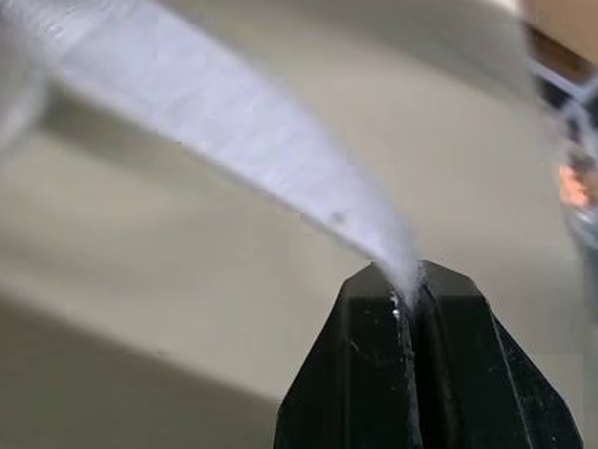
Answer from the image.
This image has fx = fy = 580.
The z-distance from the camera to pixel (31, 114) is 12.5 cm.
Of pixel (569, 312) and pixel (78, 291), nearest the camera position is pixel (78, 291).
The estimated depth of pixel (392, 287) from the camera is 8.0 cm.
